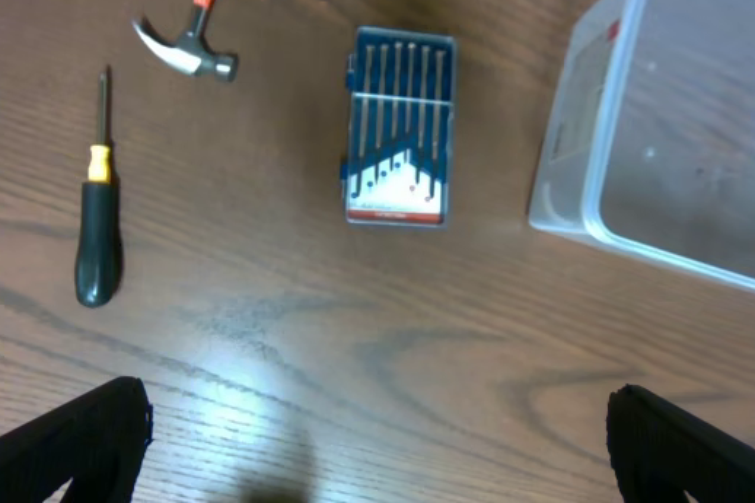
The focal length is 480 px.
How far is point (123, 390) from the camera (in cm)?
8.7
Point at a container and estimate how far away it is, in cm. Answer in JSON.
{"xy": [690, 175], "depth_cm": 36.4}
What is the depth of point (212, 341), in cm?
31.1
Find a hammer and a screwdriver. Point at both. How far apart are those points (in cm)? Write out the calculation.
Hammer: pixel (188, 56), depth ≈ 30.3 cm
Screwdriver: pixel (101, 252), depth ≈ 28.8 cm
Difference across the image ≈ 13.5 cm
Depth difference = 30.3 - 28.8 = 1.5 cm
Straight-line distance = √(difference across the image² + depth difference²) = √(13.5² + 1.5²) = 13.6 cm
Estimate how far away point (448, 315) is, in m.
0.336
